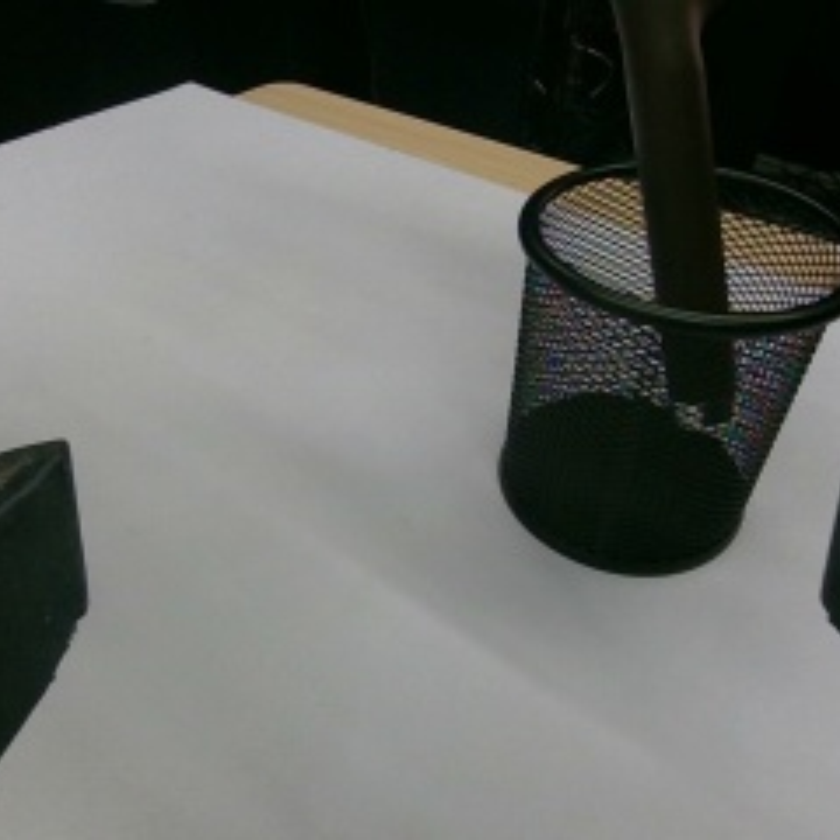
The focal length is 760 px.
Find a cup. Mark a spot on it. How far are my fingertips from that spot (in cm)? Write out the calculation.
Where the fingertips would meet: at (443, 463), depth ~ 11.2 cm
Cup: at (666, 411), depth ~ 19.6 cm
Forward = object depth - fingertip depth = 19.6 - 11.2 = 8.4 cm
Right of the fingertips ~ 6.4 cm
Down from the fingertips ~ -0.9 cm
Total distance = sqrt(forward**2 + right**2 + down**2) = sqrt(8.4**2 + 6.4**2 + (-0.9)**2) = 10.6 cm
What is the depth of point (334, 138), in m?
0.499
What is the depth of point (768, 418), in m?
0.205
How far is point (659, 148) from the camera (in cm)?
18.9
